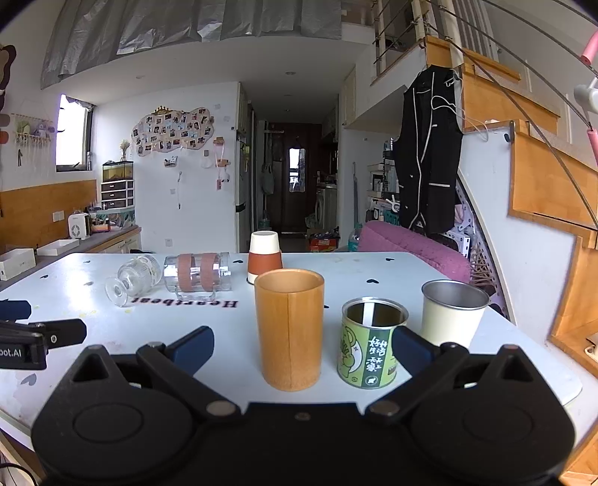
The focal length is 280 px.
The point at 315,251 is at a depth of 284 centimeters.
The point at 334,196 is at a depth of 327 centimeters.
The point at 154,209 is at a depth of 251 centimeters.
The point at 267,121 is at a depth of 408 centimeters.
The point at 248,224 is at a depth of 336 centimeters.
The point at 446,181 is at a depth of 82 centimeters.
